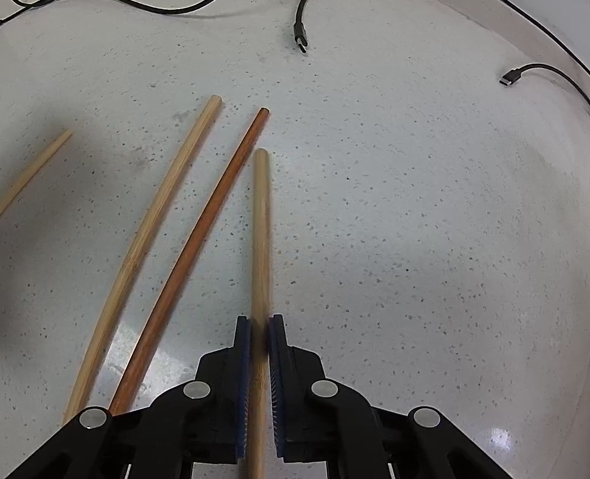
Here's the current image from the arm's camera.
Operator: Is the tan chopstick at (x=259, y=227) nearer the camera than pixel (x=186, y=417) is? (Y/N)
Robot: N
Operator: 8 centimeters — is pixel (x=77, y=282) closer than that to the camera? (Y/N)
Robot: N
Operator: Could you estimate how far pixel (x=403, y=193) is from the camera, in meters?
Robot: ~0.155 meters
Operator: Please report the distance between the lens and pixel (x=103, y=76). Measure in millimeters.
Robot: ~160 millimeters
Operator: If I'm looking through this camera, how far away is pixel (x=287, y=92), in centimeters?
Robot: ~16.7 centimeters
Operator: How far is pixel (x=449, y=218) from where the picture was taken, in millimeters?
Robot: ~155 millimeters
